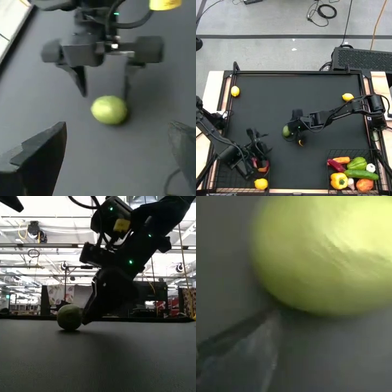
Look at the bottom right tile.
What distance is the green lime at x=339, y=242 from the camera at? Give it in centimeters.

The camera is 8.9cm from the green lime at x=339, y=242.

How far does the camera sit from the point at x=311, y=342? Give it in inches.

Maybe 4.9in.

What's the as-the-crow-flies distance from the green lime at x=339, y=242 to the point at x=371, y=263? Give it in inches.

~0.4in

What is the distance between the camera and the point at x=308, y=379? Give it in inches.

4.8in, roughly.

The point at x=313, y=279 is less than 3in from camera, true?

no

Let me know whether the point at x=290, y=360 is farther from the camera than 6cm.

yes

